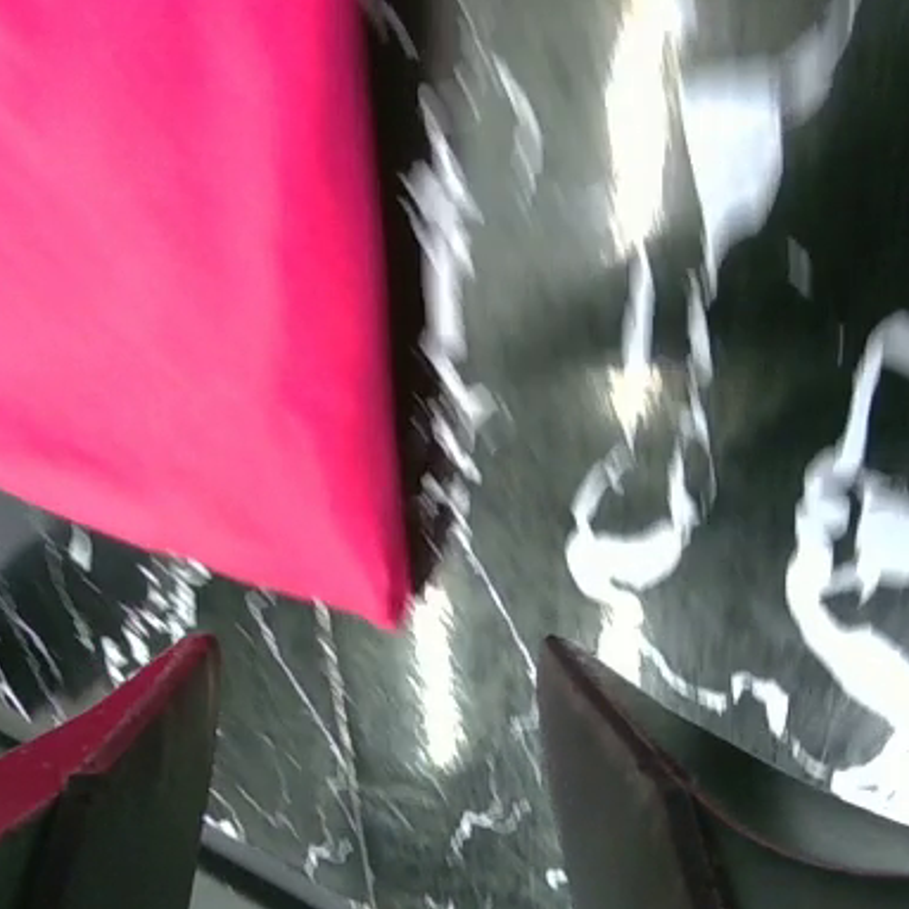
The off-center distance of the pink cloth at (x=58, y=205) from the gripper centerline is 2.5 in to the left.
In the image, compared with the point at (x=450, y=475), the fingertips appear lower.
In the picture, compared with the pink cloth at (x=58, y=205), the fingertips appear lower.
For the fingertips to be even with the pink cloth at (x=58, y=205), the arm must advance 3.4 in.
